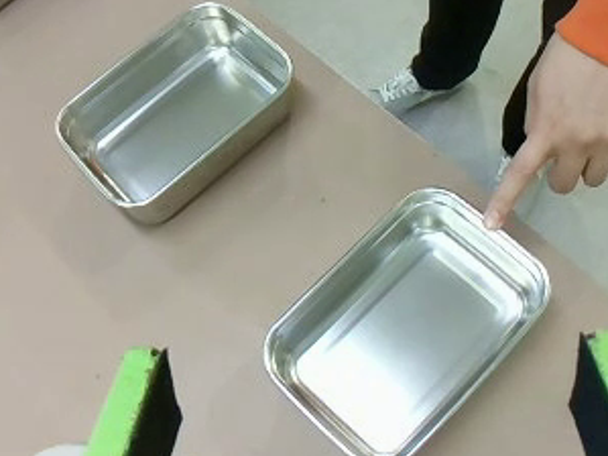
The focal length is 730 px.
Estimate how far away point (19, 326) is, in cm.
55.1
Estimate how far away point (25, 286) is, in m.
0.568
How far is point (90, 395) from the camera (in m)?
0.520
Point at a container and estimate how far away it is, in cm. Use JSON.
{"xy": [407, 336], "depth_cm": 52.8}
